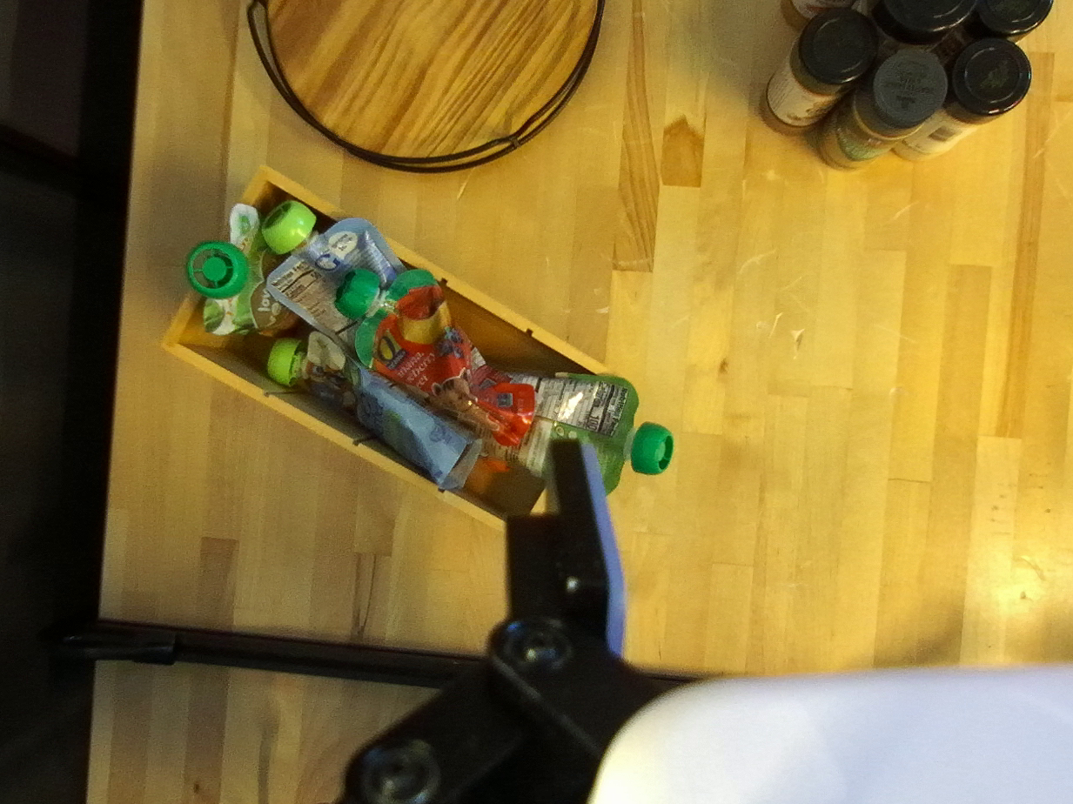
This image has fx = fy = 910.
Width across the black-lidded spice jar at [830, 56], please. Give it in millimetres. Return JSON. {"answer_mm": 40}
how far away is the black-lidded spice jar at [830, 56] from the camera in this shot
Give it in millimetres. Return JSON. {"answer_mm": 522}
